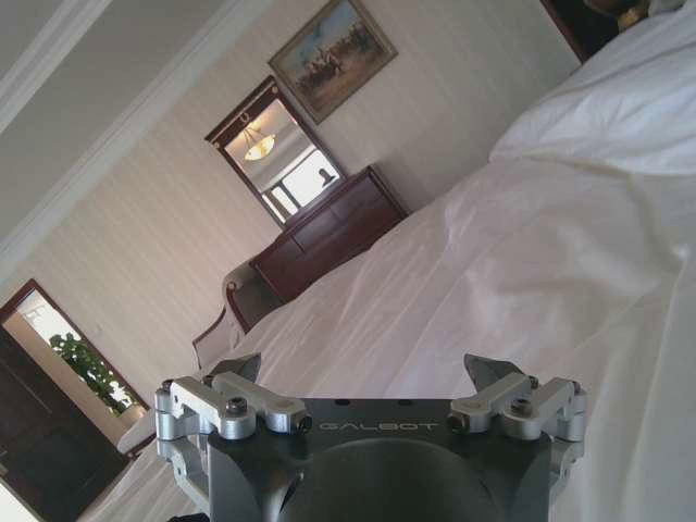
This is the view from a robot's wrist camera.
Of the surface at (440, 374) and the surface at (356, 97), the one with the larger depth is the surface at (356, 97).
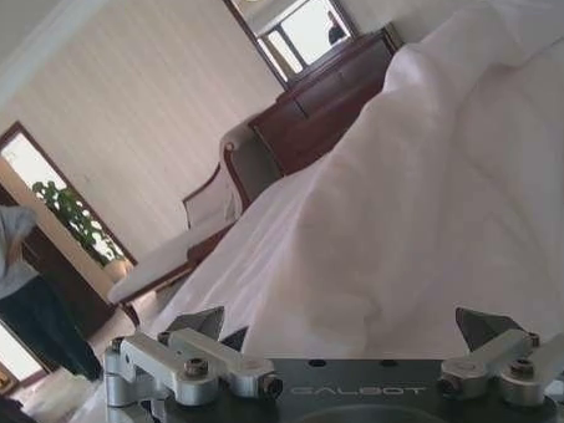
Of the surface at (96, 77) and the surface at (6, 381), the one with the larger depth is the surface at (6, 381).
